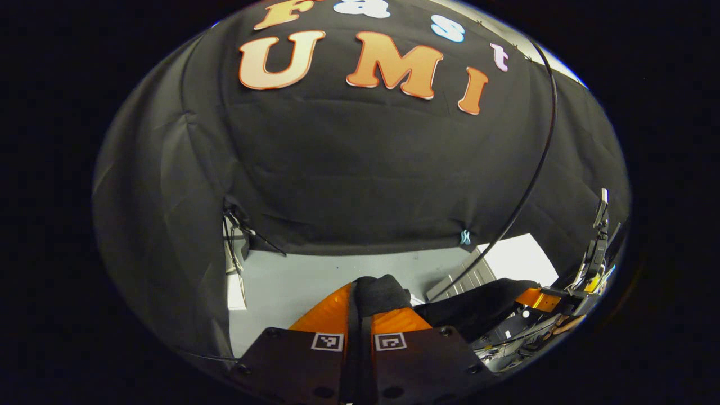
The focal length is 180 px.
Prompt: Give me the range from the camera to the grey floor located at (315, 270).
Response: 101.0 centimeters

Prompt: Tell me which of pixel (328, 136) and pixel (376, 172) sits nearer to the lens.
Response: Pixel (328, 136)

Prompt: I'd like the distance from the camera to pixel (328, 317).
Response: 8.7 centimeters

Prompt: Depth of pixel (335, 268) from the viewer?
Response: 104.6 centimeters

Prompt: What's the distance to pixel (419, 221) from the camera position?
Response: 97.3 centimeters

Prompt: So how far is the grey floor located at (315, 270) from pixel (419, 221)?
Response: 70.3 centimeters

